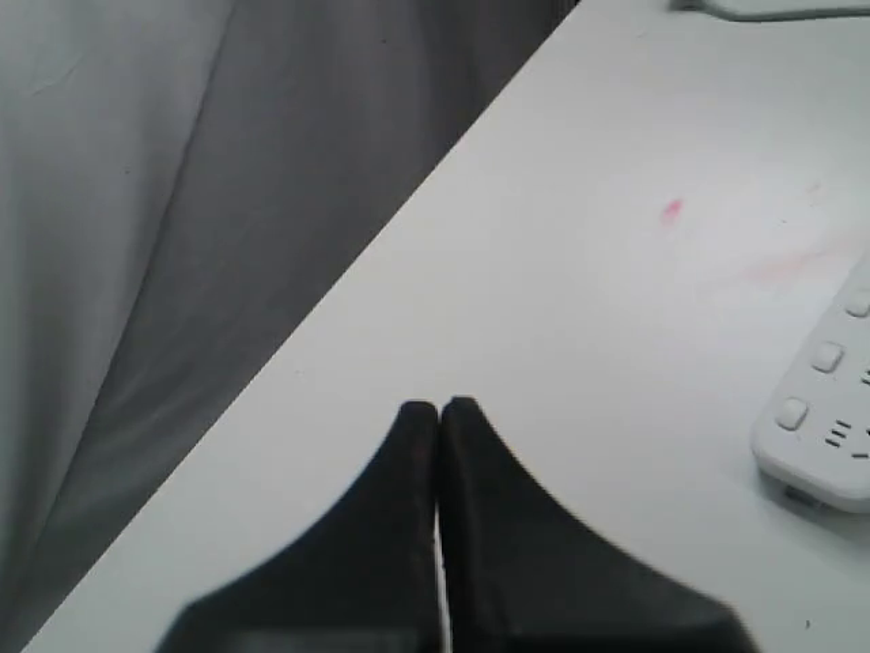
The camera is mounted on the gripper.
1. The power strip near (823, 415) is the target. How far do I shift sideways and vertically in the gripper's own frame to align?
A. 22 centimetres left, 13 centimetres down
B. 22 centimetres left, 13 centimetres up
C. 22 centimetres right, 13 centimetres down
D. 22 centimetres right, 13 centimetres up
C
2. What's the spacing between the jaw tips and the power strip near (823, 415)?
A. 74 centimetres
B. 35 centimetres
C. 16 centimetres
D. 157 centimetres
B
